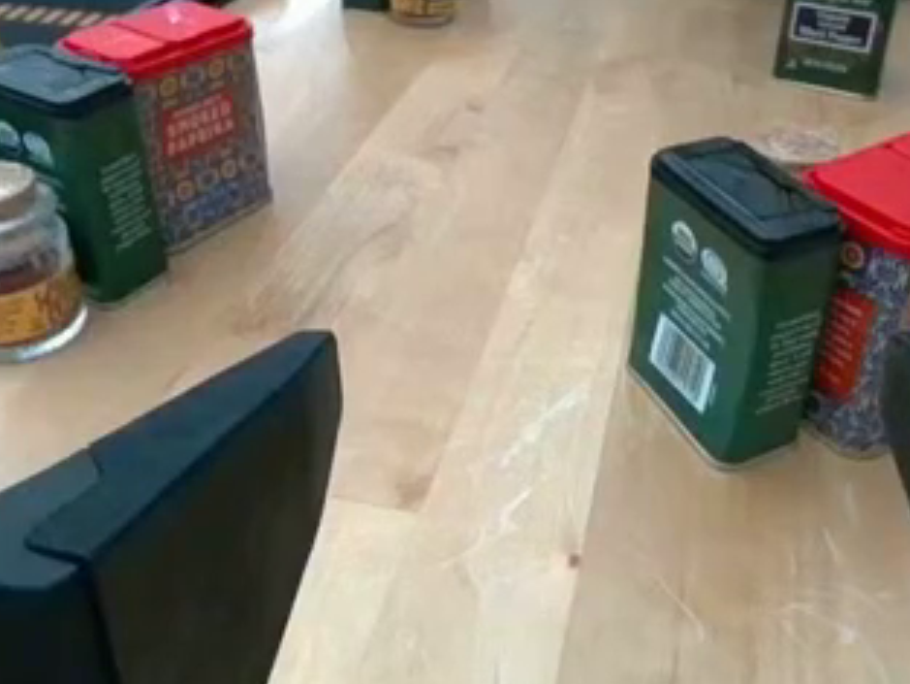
### Guess how far the green tin at column 739, row 243 is from the lens.
Its depth is about 25 centimeters.

### Length of the green tin at column 739, row 243 (longest side)?
Probably 9 centimeters.

